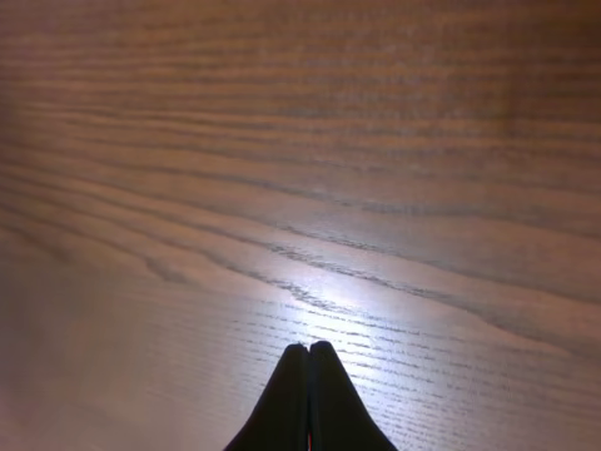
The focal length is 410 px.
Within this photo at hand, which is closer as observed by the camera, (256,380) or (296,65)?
(296,65)

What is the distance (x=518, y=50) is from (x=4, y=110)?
28.3cm

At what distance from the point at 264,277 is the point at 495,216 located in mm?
109

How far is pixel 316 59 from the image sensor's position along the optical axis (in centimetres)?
16.8

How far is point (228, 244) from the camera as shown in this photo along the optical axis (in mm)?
208

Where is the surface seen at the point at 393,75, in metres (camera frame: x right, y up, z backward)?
(0.037, 0.059, -0.158)

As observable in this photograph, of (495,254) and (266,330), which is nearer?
(495,254)

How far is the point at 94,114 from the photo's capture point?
0.730 ft

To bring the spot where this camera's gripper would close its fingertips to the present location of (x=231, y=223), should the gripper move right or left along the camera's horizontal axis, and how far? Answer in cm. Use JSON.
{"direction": "left", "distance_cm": 3.5}

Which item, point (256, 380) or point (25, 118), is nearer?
point (256, 380)

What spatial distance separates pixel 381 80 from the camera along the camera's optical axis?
0.161 meters

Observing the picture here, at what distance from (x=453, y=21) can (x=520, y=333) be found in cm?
12.3

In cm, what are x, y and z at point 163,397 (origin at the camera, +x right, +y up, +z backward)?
(-8.6, -10.9, -25.6)

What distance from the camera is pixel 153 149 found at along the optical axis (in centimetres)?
21.3

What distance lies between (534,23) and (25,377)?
0.389 meters

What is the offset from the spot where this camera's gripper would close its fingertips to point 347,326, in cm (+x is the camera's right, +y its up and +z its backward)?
(2.2, -1.3, -9.8)

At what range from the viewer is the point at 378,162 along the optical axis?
169mm

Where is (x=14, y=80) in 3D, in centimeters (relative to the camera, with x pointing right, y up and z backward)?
(-17.1, 8.6, -24.1)

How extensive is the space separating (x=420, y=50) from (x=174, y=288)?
0.173m

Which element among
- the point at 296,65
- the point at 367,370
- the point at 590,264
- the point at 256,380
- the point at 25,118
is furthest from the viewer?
the point at 25,118

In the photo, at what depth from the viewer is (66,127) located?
0.233 meters

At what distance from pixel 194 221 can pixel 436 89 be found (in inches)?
5.20

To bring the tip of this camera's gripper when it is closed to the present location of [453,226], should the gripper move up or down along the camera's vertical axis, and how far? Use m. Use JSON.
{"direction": "up", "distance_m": 0.034}

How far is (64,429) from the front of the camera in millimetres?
309

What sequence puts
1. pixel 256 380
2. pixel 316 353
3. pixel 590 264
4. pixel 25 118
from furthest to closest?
pixel 25 118 > pixel 256 380 > pixel 590 264 > pixel 316 353

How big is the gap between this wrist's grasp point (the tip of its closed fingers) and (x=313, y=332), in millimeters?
108

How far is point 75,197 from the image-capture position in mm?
244
